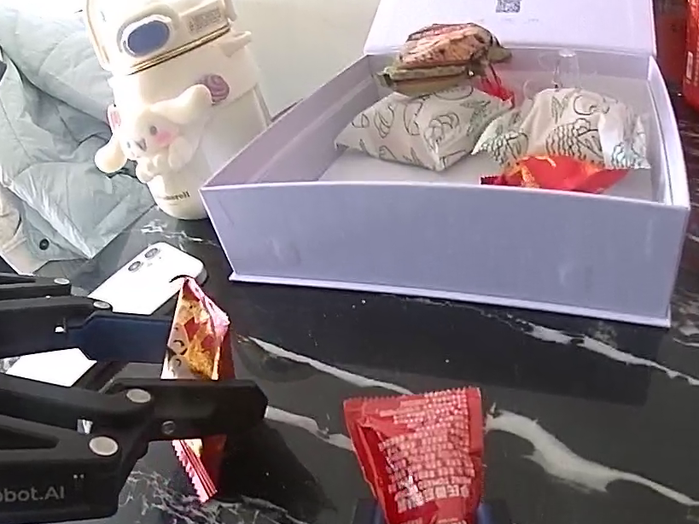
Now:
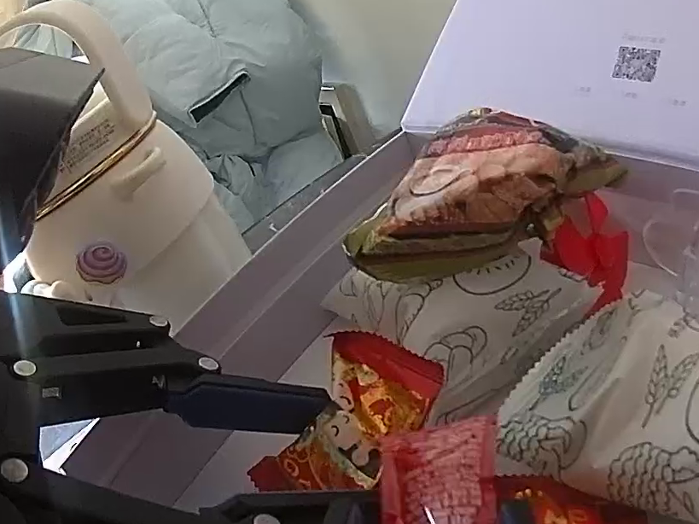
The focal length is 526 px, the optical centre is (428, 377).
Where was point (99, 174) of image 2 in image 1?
[212, 38]
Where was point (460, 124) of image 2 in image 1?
[424, 28]
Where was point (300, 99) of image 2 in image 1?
hidden
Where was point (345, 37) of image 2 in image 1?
hidden
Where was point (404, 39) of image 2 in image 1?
[291, 44]
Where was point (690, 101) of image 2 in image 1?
[541, 18]
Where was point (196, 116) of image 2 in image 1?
hidden
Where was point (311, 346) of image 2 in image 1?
[328, 169]
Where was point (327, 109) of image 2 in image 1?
hidden
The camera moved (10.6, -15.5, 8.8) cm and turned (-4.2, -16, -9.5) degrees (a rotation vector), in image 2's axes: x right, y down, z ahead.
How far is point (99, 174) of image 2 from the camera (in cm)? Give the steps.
Match in image 1: (212, 38)
Lens distortion: too large to triangulate
Depth by eye ≈ 16.4 cm
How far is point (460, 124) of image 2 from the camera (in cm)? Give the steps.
Match in image 1: (424, 28)
Lens distortion: too large to triangulate
Depth by eye ≈ 17.9 cm
